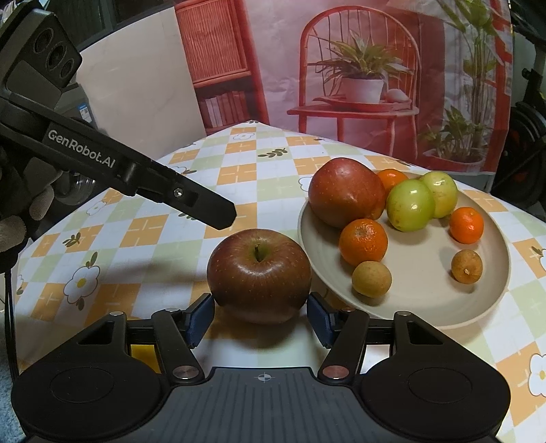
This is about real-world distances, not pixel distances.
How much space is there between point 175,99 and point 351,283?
43.44 inches

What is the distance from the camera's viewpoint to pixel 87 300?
0.210 metres

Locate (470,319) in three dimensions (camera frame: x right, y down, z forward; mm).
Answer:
(129, 50, 112)

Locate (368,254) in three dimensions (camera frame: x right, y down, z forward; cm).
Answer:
(7.6, 1.2, 17.1)

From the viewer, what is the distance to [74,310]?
0.662 ft

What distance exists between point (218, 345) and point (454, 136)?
3.413 ft

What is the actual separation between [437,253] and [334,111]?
2.234ft

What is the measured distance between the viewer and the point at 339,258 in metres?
0.201

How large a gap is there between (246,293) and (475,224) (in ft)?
0.683

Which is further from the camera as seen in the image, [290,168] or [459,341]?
[290,168]

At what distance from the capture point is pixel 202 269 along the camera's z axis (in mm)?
222

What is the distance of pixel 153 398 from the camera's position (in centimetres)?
4.4

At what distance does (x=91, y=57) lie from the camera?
75.8 cm

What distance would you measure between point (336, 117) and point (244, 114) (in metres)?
0.296

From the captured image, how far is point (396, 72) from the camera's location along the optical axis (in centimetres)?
59.5

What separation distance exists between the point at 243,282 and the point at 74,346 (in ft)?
0.279

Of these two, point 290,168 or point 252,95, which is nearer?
point 290,168

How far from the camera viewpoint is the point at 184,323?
0.331 ft

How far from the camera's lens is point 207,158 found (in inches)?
16.30

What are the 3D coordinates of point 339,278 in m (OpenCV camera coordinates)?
(0.059, 0.031, 0.184)

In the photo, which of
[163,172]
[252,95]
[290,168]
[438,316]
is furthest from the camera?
[252,95]

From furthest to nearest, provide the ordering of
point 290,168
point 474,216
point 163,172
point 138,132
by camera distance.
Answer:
point 138,132 → point 290,168 → point 474,216 → point 163,172

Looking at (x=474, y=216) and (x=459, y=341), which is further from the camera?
(x=474, y=216)
